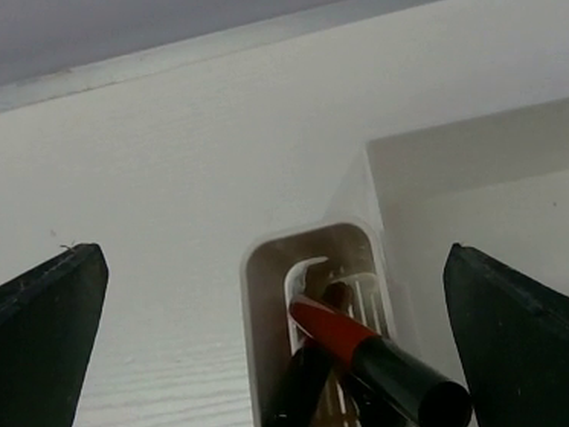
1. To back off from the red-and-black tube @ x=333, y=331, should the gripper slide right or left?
left
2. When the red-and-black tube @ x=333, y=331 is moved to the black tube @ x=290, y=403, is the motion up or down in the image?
down
